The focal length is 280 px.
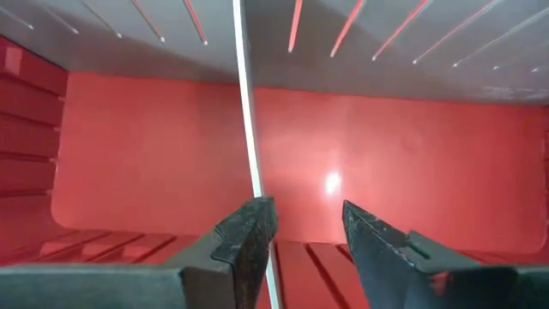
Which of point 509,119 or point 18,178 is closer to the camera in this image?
point 18,178

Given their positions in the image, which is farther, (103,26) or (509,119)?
(509,119)

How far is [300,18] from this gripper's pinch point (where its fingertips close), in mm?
95

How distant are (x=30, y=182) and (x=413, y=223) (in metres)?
0.32

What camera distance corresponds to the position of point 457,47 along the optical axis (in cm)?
15.9

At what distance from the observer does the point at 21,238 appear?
0.20 metres

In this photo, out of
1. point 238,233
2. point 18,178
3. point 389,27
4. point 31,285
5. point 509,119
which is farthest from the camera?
point 509,119

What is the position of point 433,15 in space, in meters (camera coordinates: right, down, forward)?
(0.075, -0.068, 0.132)

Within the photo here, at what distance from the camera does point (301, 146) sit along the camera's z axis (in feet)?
0.80

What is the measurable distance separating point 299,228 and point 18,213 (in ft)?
0.70

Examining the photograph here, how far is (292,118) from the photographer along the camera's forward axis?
0.25 m

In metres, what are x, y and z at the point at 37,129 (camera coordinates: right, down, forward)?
(-0.188, -0.022, 0.215)

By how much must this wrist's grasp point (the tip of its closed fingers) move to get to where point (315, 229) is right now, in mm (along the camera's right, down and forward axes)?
(23, 44, 131)

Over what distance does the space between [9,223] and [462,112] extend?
1.234ft

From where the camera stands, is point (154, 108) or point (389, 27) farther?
point (154, 108)

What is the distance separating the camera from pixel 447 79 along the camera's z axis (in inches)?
7.97

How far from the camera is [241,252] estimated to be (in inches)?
2.60

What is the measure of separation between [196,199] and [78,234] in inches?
3.80

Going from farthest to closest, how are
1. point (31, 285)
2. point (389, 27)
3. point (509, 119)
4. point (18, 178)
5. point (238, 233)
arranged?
point (509, 119) → point (18, 178) → point (389, 27) → point (238, 233) → point (31, 285)

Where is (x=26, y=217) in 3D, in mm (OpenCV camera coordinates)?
(-190, 46, 208)

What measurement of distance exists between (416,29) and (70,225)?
0.29m

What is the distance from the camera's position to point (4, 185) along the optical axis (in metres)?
0.19

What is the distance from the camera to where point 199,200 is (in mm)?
237

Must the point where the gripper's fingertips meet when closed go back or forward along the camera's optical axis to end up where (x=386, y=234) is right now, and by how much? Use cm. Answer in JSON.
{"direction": "back", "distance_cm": 3.8}

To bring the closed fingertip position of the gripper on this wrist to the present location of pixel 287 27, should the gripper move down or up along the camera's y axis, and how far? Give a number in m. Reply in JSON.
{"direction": "up", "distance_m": 0.089}

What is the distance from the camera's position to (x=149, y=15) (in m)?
0.15

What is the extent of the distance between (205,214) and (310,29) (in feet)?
0.54
